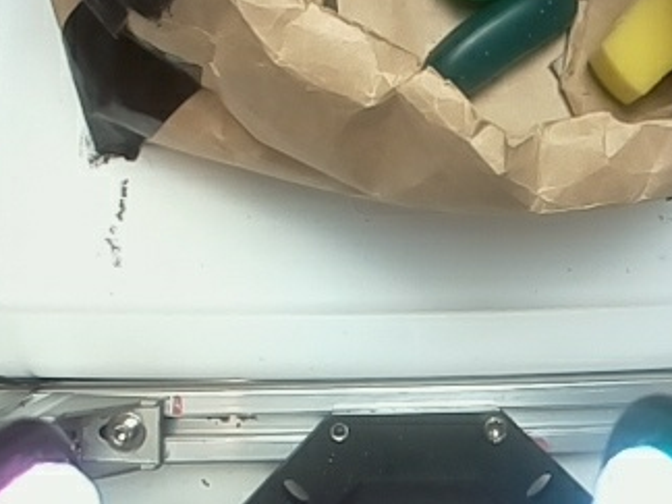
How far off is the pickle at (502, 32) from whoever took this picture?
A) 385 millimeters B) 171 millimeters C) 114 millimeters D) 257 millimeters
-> D
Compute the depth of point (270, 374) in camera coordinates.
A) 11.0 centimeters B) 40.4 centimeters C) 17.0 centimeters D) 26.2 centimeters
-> D
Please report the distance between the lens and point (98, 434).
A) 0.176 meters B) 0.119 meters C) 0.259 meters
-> C
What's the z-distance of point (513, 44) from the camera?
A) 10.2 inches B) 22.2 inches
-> A
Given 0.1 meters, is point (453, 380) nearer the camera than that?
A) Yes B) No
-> B
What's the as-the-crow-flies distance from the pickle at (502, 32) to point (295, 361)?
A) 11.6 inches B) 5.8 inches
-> B
